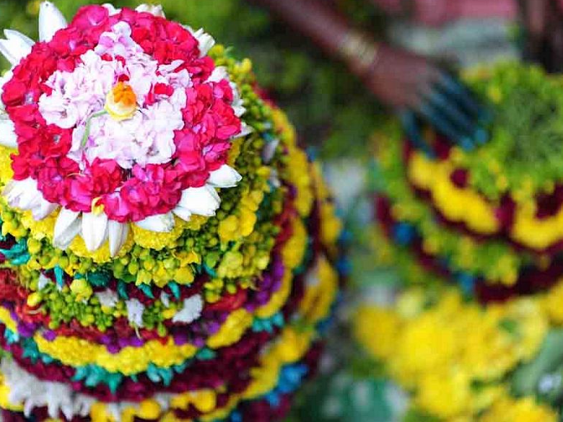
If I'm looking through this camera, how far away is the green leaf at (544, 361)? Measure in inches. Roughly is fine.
Its depth is about 56 in.
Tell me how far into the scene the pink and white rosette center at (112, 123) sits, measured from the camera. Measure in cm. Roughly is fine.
That's 98 cm.
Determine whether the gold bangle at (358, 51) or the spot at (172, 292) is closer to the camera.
That would be the spot at (172, 292).
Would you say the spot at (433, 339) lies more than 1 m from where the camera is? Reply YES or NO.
YES
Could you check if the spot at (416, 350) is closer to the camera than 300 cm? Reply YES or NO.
YES
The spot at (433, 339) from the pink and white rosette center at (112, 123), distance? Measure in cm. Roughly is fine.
About 65 cm apart.
